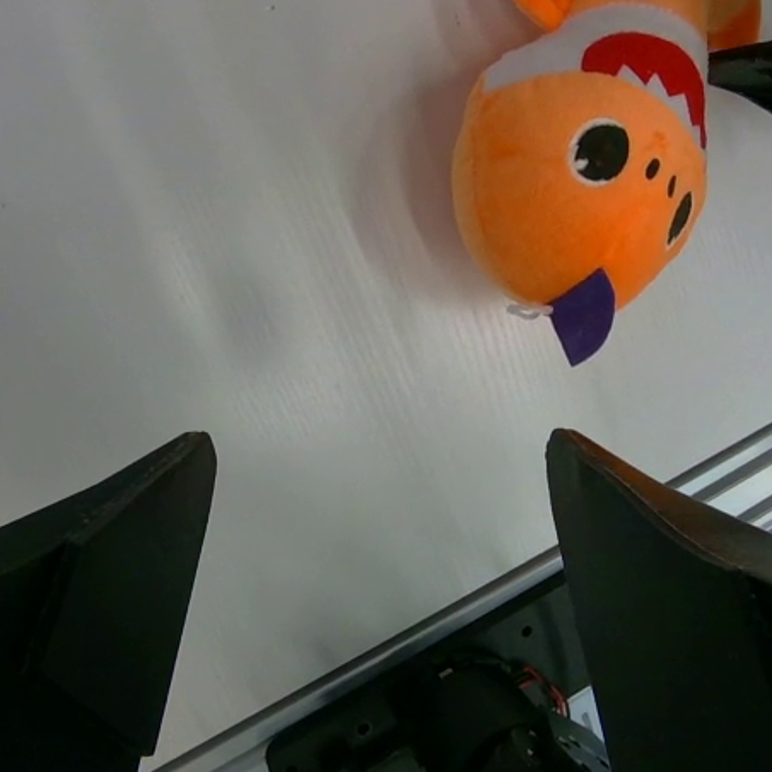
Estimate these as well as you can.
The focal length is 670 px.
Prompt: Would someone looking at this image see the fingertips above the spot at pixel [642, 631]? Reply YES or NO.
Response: YES

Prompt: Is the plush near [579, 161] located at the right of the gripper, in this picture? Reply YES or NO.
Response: YES

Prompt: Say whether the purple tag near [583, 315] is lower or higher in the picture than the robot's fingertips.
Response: higher

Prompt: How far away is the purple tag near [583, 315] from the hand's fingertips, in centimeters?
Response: 14.0

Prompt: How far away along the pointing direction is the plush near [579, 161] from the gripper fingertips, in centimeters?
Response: 12.7

